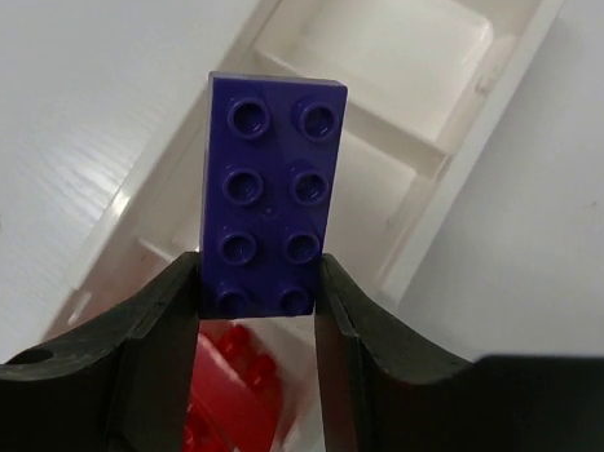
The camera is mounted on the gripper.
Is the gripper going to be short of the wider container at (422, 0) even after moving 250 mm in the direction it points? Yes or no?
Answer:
No.
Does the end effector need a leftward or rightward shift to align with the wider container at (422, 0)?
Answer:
right
